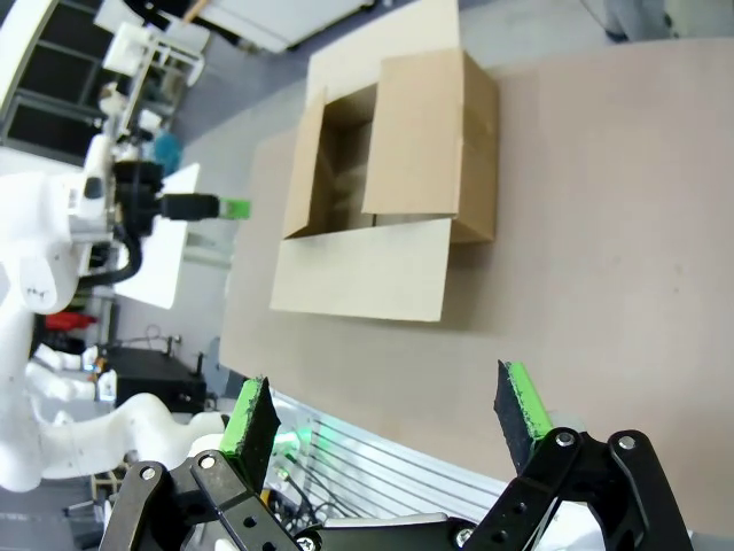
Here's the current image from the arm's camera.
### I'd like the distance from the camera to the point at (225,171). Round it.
Depth: 3.11 meters.

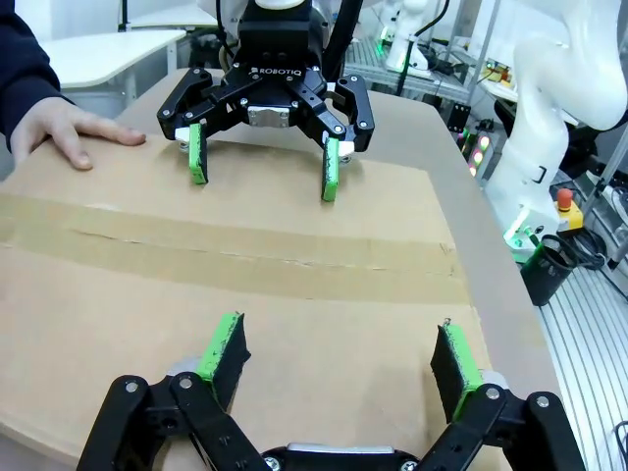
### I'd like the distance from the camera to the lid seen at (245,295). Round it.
Depth: 0.16 meters.

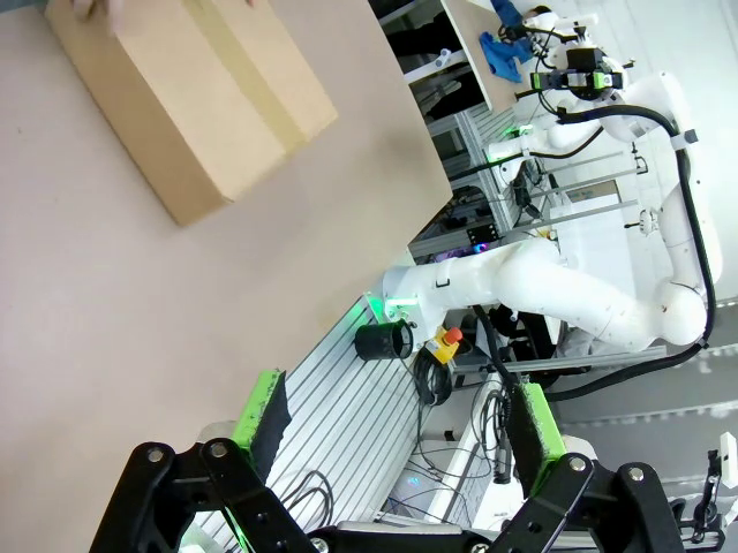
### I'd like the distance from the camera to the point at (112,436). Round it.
Depth: 0.35 meters.

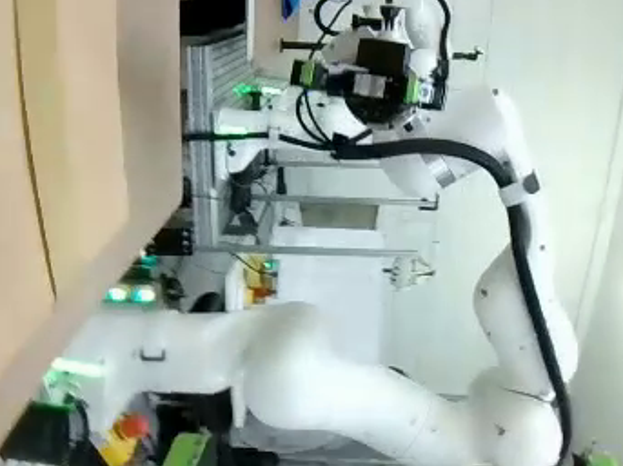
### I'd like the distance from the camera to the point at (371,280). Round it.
Depth: 2.10 meters.

